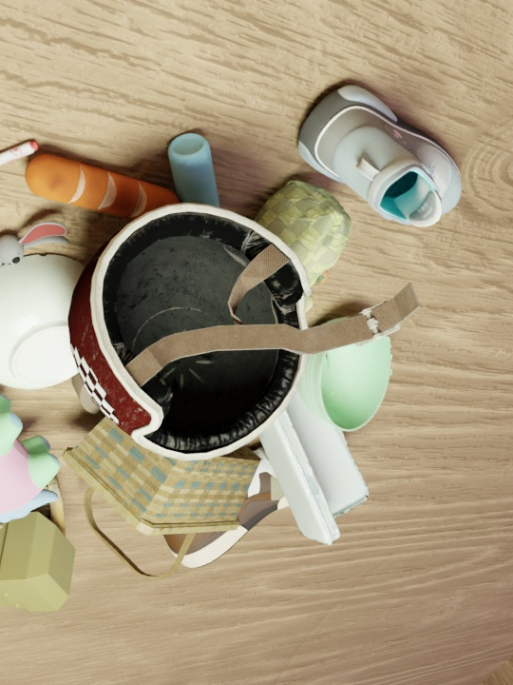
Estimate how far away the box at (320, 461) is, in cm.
115.4
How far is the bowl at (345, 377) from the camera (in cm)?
113.5
